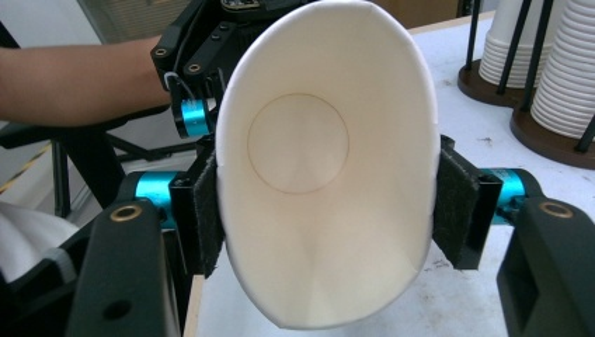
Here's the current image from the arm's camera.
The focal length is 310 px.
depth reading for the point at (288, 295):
95 millimetres
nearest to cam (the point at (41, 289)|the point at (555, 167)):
the point at (41, 289)
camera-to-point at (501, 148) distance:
267 millimetres
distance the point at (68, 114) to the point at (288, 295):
355 millimetres
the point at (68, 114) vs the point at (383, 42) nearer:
the point at (383, 42)
